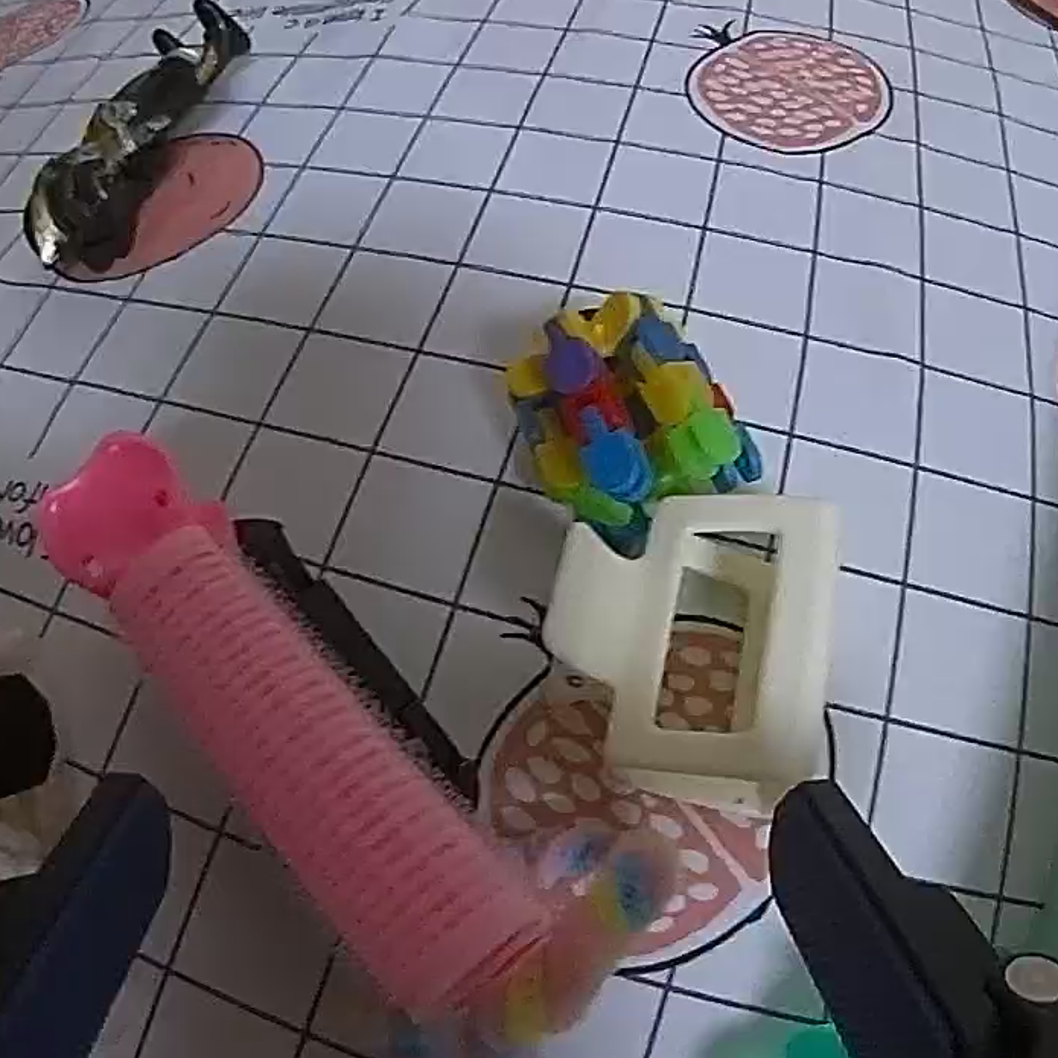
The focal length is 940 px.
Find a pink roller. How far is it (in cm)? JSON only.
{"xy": [440, 918], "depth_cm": 10.6}
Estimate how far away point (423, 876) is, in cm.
10.9
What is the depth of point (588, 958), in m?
0.11
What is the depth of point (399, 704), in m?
0.15
